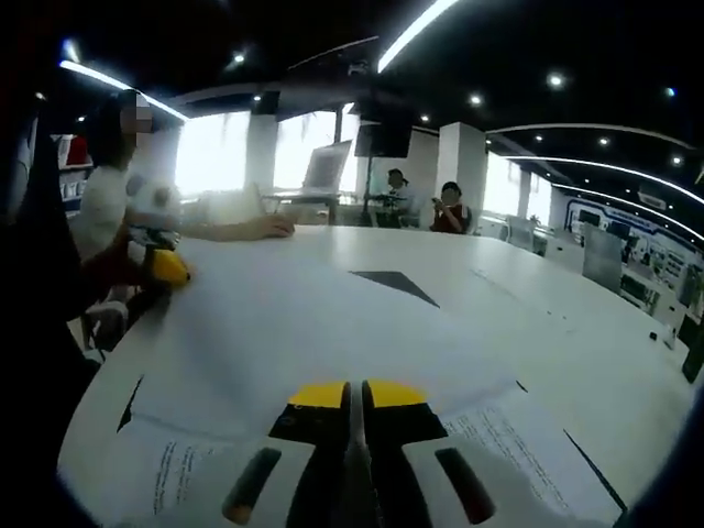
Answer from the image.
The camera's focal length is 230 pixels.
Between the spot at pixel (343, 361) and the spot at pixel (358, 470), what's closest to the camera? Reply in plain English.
The spot at pixel (358, 470), by the look of it.
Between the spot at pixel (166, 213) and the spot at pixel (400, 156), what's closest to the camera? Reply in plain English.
The spot at pixel (166, 213), by the look of it.
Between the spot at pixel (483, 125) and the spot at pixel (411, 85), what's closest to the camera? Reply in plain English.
The spot at pixel (411, 85), by the look of it.
